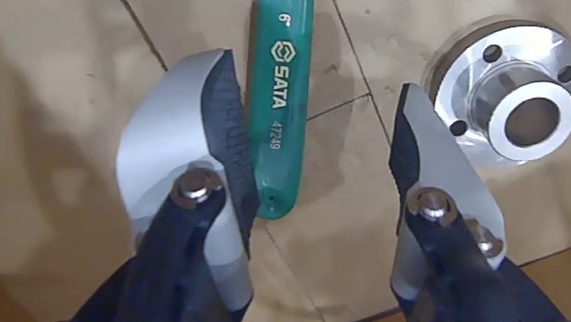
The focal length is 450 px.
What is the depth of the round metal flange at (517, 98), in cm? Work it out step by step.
Real size ≈ 4.9 cm
Edge pixels: (475, 31), (552, 153)
Size in the image = sqrt((552 - 475)^2 + (153 - 31)^2) = 144 px
Distance = focal length * real size / size in the image = 450 * 4.9 / 144 = 15.3 cm
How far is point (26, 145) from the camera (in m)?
0.17
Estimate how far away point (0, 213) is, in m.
0.17
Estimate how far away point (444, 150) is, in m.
0.11
